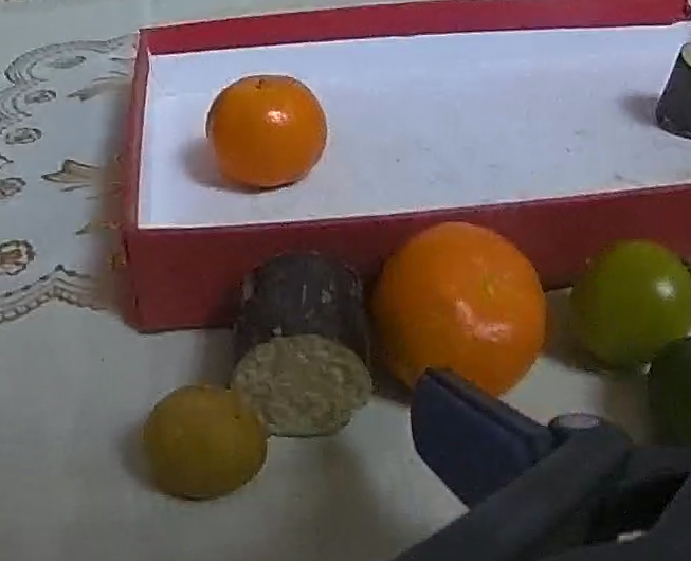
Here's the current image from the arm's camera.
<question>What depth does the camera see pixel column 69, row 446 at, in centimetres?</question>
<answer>18.2 centimetres</answer>
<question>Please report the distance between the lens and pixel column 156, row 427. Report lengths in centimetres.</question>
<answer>16.5 centimetres</answer>
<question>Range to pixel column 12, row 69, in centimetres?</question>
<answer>40.8 centimetres</answer>
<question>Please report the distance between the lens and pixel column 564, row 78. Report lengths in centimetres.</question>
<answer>37.2 centimetres</answer>
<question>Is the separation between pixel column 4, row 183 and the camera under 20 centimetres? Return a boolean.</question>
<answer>false</answer>
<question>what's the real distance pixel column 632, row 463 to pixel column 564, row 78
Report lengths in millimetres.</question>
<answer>307 millimetres</answer>
